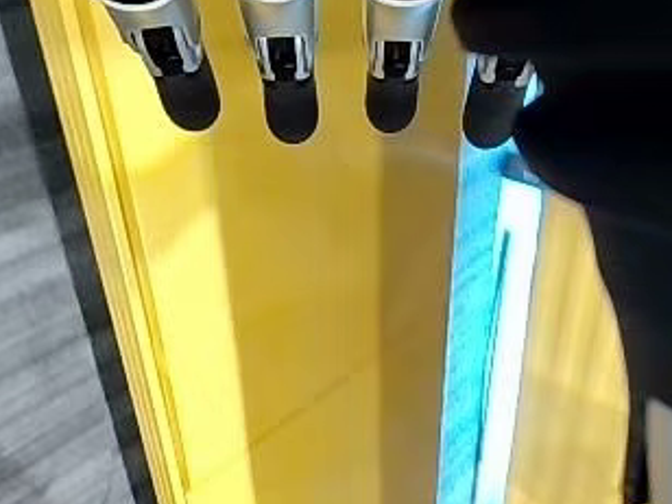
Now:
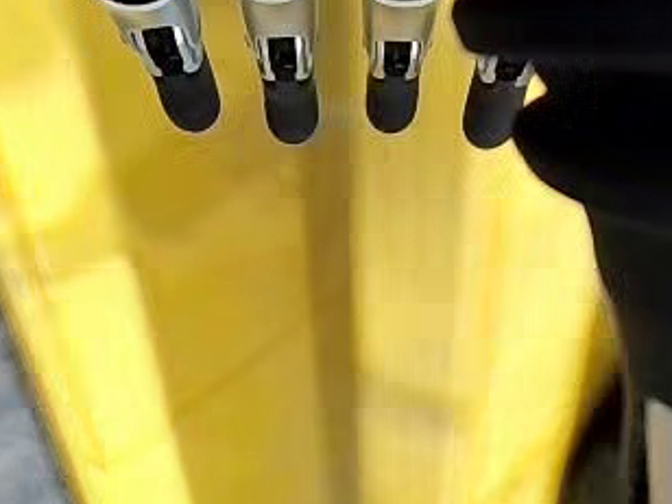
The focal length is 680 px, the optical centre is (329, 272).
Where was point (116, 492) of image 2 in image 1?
out of view
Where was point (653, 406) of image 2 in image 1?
on the gripper
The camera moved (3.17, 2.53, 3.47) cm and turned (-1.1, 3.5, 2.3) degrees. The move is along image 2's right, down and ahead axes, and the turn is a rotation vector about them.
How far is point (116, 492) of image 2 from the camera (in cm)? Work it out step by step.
In image 1: out of view, so can't triangulate
Estimated depth ≈ 58.7 cm
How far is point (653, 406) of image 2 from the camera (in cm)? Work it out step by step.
In image 1: it moves with the camera, so can't triangulate
Estimated depth ≈ 6.9 cm
